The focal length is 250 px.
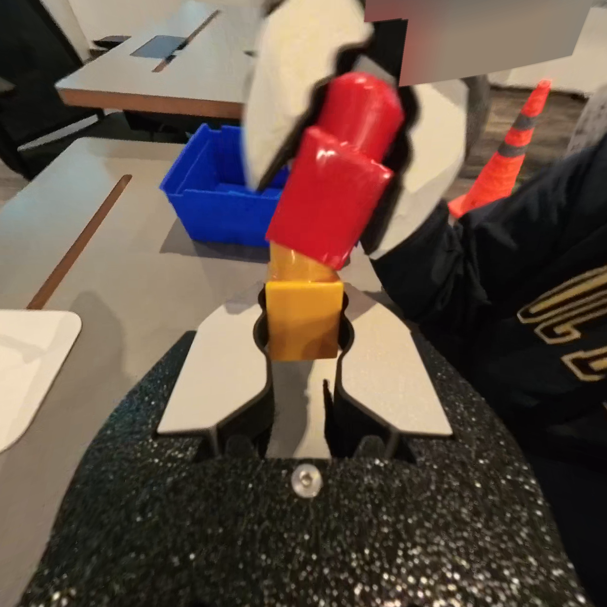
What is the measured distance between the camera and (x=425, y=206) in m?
0.087

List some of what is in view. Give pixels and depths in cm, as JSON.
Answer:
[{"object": "yellow block", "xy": [302, 323], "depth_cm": 10.6}, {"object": "red block", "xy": [332, 197], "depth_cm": 8.2}, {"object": "grey table", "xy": [124, 272], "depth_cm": 39.0}, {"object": "white mat", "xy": [29, 364], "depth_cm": 29.8}, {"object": "blue bin", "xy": [223, 200], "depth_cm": 35.9}, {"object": "orange cone", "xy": [506, 151], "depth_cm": 127.2}]

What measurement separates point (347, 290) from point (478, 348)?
24.2cm

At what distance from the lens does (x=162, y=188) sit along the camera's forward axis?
0.350 meters

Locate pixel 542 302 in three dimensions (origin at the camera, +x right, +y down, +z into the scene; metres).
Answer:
(0.210, -0.001, 0.224)

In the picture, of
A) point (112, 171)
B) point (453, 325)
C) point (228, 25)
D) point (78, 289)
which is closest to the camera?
point (453, 325)

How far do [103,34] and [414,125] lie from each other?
463.9cm

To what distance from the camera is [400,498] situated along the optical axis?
0.047 meters

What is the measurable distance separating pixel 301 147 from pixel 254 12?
5.622 feet

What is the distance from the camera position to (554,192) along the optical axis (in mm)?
214

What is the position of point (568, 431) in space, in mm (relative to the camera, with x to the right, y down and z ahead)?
(207, 100, 199)

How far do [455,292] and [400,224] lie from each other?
0.244 metres

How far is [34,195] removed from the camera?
477mm

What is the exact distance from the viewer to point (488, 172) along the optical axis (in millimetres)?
1388

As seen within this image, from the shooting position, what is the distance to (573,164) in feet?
0.681

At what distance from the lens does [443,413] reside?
6.6cm

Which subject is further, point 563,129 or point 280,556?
point 563,129

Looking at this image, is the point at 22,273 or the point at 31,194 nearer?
the point at 22,273
